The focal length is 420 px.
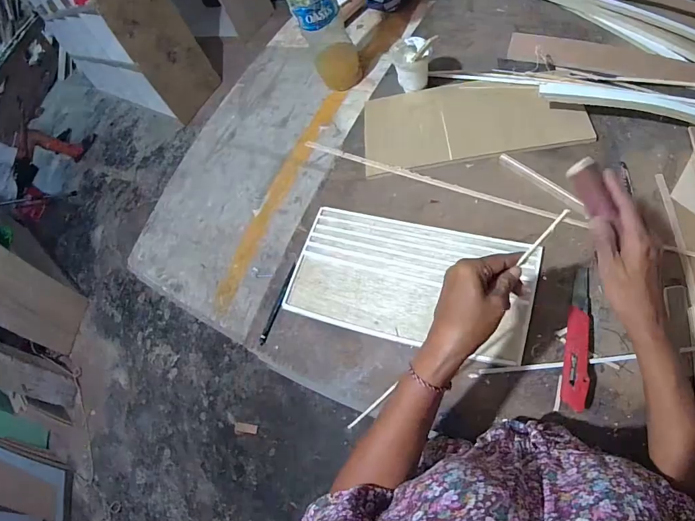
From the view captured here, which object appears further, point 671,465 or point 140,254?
point 140,254

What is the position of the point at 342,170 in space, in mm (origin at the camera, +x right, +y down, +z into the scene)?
(-10, -146, 672)

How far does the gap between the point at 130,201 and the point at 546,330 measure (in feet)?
8.660

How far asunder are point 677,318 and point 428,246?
35.6 centimetres

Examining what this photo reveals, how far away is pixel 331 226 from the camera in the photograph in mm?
634

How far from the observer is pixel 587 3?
639 mm

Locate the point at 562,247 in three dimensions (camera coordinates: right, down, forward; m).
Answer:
(0.286, -0.015, 0.503)

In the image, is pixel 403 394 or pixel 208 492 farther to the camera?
pixel 208 492

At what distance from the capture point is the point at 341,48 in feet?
2.650

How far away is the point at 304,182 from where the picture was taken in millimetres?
765

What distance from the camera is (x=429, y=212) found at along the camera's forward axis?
0.590 meters

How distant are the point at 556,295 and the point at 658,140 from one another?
342mm

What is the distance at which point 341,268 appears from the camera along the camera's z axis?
599 mm

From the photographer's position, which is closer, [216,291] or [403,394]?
[403,394]

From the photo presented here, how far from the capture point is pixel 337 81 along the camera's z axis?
0.836 metres

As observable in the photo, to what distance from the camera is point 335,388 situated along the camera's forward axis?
0.545m

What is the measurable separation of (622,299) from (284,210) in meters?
0.595

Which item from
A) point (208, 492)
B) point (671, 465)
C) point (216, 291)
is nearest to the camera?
point (671, 465)

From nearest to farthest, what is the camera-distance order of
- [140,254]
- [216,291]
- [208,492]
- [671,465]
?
[671,465]
[216,291]
[140,254]
[208,492]

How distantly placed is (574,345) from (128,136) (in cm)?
321.4

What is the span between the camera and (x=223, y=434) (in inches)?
63.31

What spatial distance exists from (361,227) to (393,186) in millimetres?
80

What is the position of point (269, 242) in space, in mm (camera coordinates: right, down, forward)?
(-143, -30, 745)
